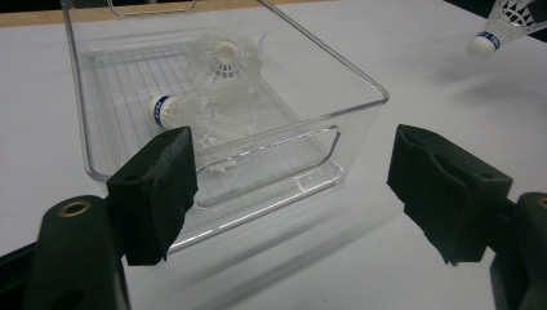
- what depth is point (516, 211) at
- 66mm
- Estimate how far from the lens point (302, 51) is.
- 225mm
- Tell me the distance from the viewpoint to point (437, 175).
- 79mm
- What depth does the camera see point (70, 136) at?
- 212mm
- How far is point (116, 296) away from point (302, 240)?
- 140mm
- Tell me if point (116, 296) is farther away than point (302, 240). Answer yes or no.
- no
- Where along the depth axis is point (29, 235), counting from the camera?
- 157mm
